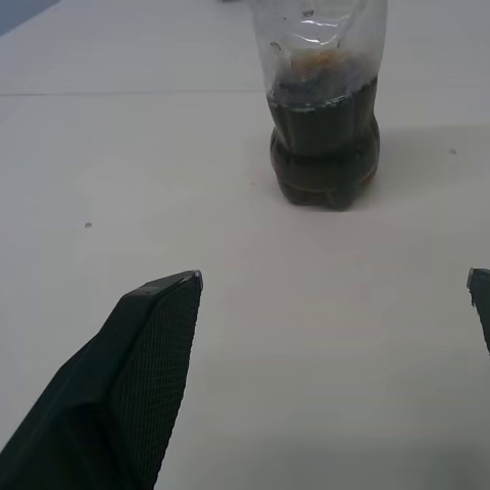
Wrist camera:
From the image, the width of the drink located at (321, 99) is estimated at 5.5 cm.
